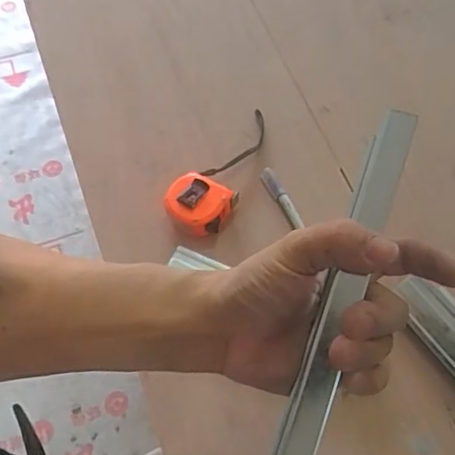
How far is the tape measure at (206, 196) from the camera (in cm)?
65.1
